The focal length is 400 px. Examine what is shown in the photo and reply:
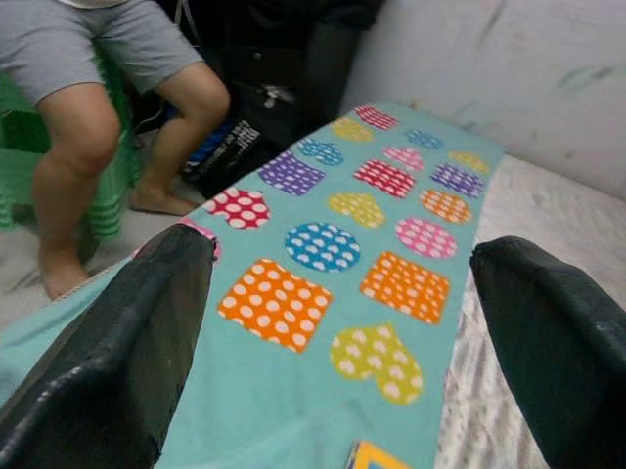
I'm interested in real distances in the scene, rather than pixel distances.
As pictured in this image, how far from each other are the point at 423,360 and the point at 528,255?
494 mm

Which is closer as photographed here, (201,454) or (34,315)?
(201,454)

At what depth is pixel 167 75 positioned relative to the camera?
95.1 centimetres

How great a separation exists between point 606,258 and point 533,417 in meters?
0.997

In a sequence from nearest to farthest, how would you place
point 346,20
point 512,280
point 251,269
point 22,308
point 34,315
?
point 512,280, point 34,315, point 251,269, point 22,308, point 346,20

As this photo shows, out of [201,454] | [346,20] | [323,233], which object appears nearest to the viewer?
[201,454]

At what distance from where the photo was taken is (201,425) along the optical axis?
399 mm

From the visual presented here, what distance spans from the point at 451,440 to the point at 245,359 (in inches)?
9.92

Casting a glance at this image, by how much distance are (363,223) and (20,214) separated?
0.944 metres

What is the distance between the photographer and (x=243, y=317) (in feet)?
1.712

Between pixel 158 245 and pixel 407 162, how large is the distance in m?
0.989

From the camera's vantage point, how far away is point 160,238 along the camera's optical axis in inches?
3.32

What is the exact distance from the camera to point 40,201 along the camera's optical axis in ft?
2.728

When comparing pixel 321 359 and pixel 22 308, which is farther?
pixel 22 308

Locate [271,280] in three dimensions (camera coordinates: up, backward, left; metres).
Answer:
(-0.076, -0.588, 0.065)

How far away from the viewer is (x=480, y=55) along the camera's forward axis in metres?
1.220

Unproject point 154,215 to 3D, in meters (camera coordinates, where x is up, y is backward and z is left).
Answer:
(0.040, -1.198, 0.482)

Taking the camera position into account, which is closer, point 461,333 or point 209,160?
point 461,333

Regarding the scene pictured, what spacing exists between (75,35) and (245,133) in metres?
0.509

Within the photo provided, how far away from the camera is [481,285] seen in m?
0.103

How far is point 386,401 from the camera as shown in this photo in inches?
18.65

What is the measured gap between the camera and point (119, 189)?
1.072 meters

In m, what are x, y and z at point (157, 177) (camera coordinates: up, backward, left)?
(0.141, -1.105, 0.433)
